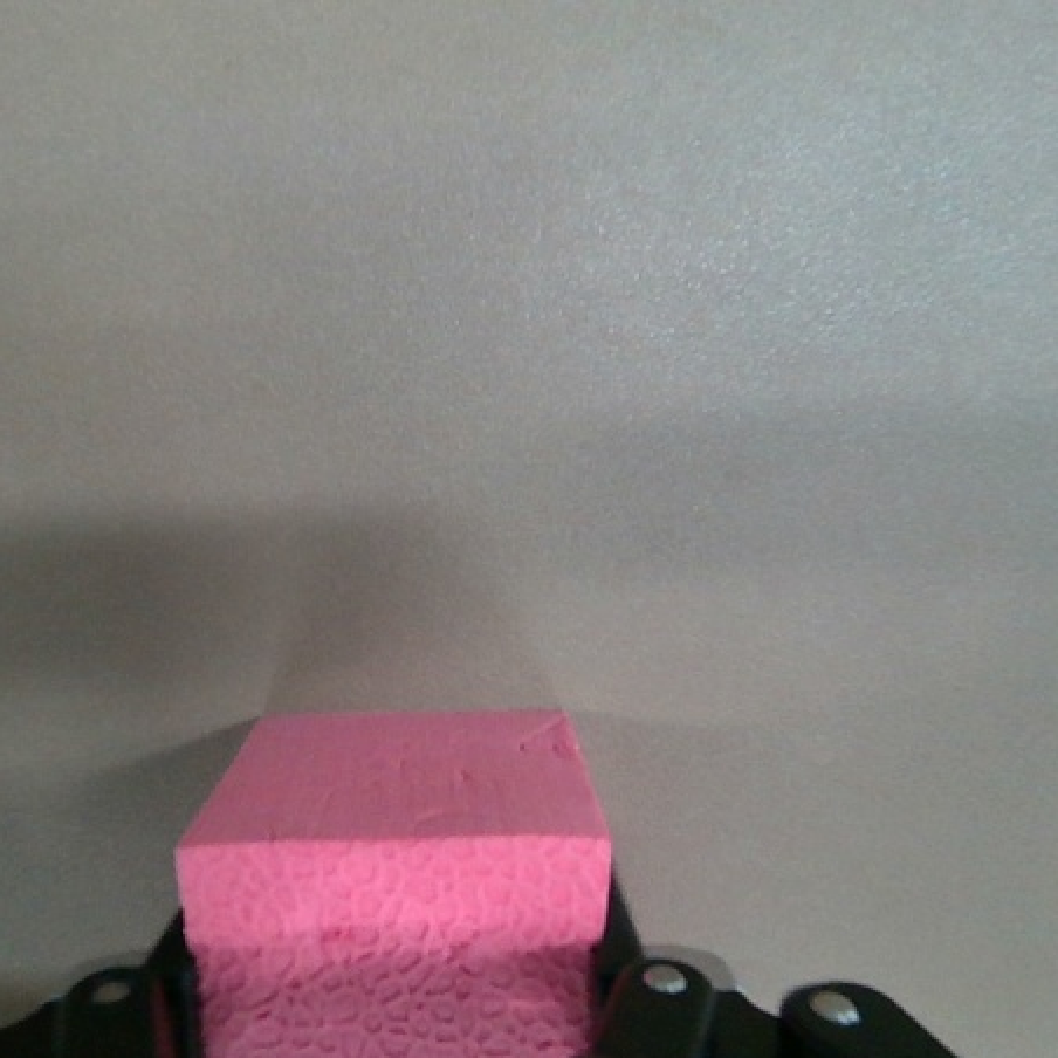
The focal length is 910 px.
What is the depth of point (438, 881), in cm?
12.1
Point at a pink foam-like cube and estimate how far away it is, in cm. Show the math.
Position in the image: (394, 876)
Endpoints: (186, 917), (602, 917)
Apparent size = 602 − 186 = 416 px
Real size ≈ 5.6 cm
Distance from the camera = focal length × real size / apparent size = 910 × 5.6 / 416 = 12.2 cm
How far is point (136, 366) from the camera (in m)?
0.165
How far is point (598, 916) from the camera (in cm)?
12.3
